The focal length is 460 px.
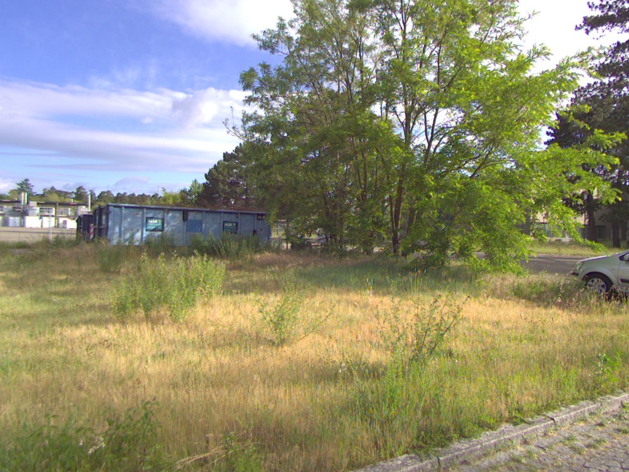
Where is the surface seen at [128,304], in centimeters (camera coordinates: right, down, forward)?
(-295, 104, 715)

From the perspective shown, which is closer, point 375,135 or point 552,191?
point 375,135

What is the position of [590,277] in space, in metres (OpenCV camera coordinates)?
(6.20, 0.89, 10.47)

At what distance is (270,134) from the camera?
14.4m

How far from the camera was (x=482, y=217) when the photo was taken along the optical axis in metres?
10.5

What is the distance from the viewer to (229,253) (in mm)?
12430

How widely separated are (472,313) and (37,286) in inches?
330

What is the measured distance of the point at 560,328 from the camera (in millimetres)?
7186

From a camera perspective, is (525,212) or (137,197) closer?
(525,212)

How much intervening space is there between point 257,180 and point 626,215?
45028 millimetres

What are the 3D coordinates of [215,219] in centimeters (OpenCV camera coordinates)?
(-390, -61, 1778)

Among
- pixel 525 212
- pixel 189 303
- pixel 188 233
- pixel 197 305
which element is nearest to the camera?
pixel 189 303

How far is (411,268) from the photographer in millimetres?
11920

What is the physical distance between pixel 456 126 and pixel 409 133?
6.23ft

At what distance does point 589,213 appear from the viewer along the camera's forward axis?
180ft

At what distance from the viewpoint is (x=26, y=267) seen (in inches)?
445

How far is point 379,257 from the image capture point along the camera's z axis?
1300 centimetres

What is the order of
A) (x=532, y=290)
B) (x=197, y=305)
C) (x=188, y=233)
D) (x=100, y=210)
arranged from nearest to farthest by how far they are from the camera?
(x=197, y=305) → (x=532, y=290) → (x=100, y=210) → (x=188, y=233)

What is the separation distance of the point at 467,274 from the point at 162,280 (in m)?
7.59

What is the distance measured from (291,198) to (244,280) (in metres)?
5.04

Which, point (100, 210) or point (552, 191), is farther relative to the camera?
point (100, 210)

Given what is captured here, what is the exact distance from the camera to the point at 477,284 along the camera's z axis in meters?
10.2

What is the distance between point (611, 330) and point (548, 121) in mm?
4478
